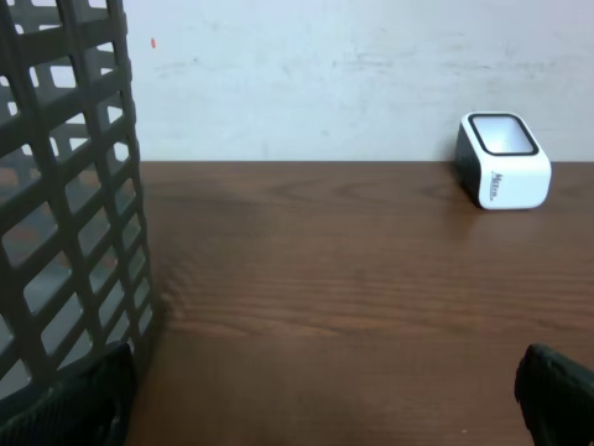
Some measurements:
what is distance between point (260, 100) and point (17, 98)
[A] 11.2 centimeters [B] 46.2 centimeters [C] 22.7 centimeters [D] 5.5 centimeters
[B] 46.2 centimeters
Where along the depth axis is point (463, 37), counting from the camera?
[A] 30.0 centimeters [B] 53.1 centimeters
[B] 53.1 centimeters
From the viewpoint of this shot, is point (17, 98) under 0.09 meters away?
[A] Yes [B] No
[B] No
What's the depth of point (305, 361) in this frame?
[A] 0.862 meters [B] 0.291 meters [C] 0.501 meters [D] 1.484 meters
[B] 0.291 meters
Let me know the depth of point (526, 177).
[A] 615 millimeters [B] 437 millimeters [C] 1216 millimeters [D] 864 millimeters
[B] 437 millimeters
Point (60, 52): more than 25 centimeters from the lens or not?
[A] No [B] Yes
[A] No
